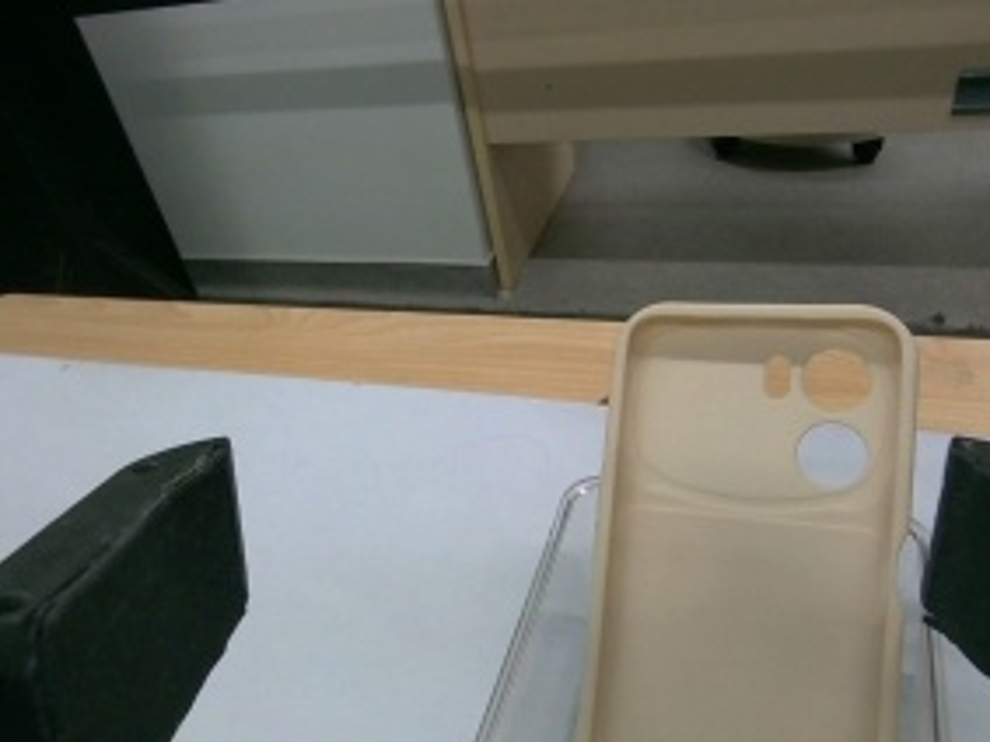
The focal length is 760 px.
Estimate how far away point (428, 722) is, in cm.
25.6
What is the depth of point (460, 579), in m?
0.300
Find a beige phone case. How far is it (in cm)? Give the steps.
Position in the image: (743, 677)
Endpoints: (600, 566), (894, 583)
Size in the image = √((894 - 600)² + (583 - 566)²) = 294 px
Physical size ≈ 7.7 cm
Depth = focal length · physical size / size in the image = 760 · 7.7 / 294 = 19.9 cm
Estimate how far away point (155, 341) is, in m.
0.519
